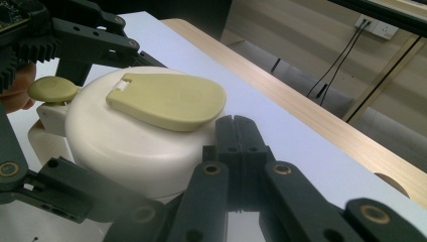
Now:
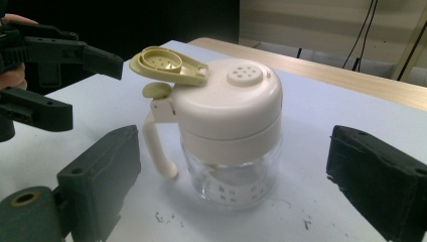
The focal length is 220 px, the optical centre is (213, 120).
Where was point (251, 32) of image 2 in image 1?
[238, 27]
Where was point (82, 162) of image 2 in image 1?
on the gripper
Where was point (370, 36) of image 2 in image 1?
[342, 68]
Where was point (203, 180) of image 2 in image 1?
hidden
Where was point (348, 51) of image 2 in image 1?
[321, 76]
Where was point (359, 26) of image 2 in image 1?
[336, 55]
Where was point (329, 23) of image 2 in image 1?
[312, 43]
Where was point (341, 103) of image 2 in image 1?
[297, 140]
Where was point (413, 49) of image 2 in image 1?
[372, 91]
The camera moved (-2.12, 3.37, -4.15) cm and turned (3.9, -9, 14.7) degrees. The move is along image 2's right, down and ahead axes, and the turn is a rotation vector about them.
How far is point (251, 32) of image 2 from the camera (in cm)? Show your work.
In image 1: (238, 27)
Lens distortion: small
Without the rotation = (238, 27) rotated by (-3.9, 9, -14.7) degrees = (250, 35)
Disparity in y = 35 - 32 = 3 px, too small to triangulate
Estimated depth ~ 161.3 cm
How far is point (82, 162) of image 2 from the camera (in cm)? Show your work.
In image 1: it moves with the camera, so can't triangulate
Estimated depth ~ 6.5 cm
